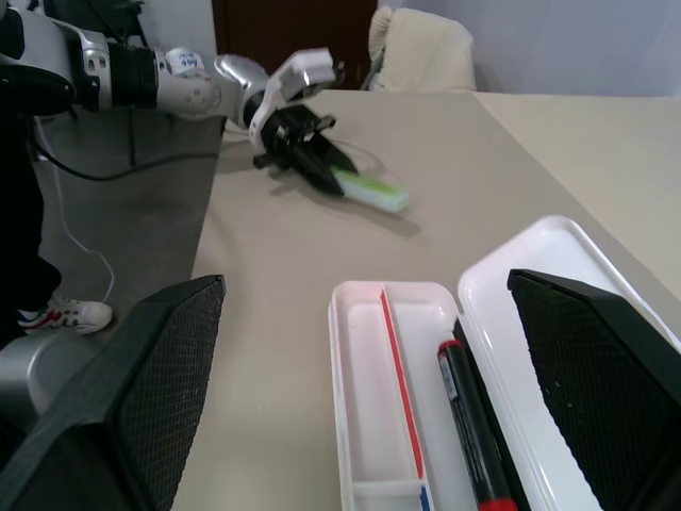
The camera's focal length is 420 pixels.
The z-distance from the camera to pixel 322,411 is 249 mm.
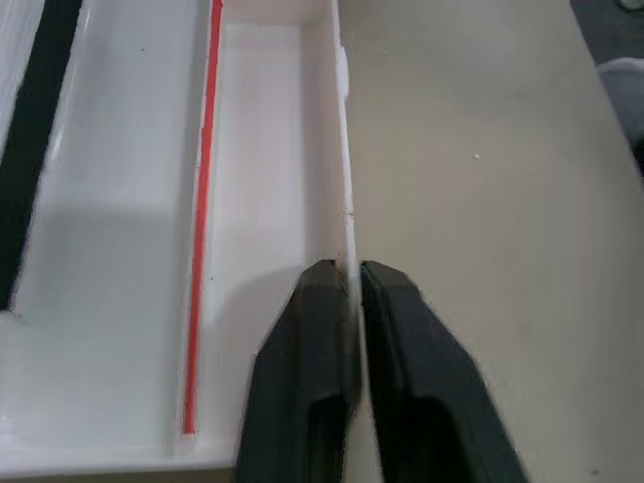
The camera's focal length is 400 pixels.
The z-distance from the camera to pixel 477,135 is 134 mm.
